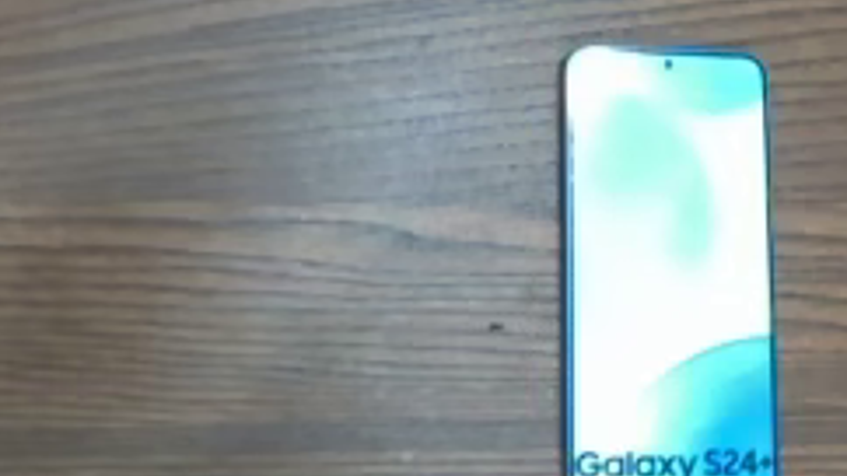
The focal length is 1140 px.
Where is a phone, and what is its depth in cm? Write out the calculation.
Position in the image: (666, 134)
Endpoints: (565, 274), (771, 274)
Apparent span = 771 - 565 = 206 px
True span ~ 7.5 cm
Distance = focal length * true span / apparent span = 1140 * 7.5 / 206 = 41.5 cm
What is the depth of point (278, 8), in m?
0.402
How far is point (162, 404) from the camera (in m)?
0.378
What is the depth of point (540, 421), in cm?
39.5
